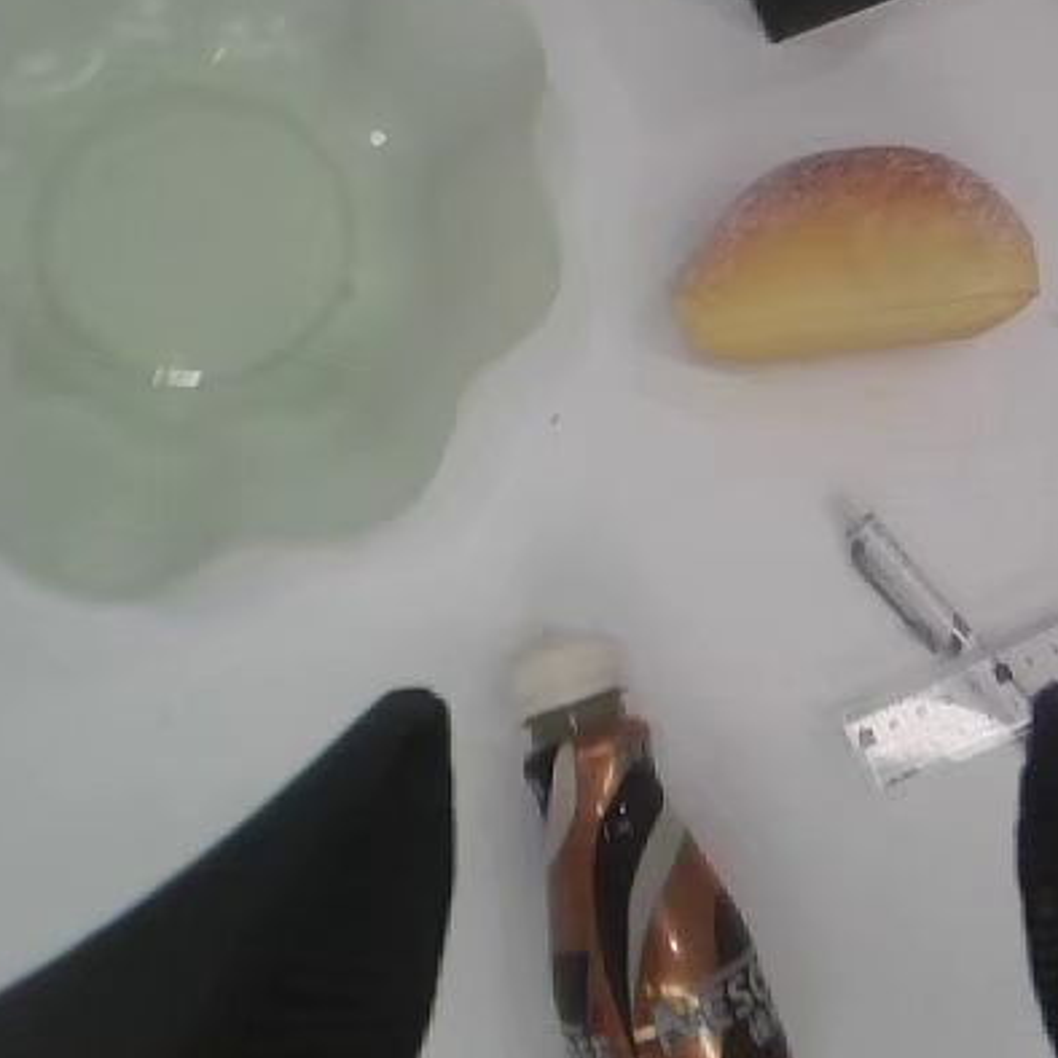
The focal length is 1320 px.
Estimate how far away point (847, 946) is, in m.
0.408
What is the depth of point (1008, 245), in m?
0.406
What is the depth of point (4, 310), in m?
0.390
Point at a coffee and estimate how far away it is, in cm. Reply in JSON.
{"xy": [664, 965], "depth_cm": 34.7}
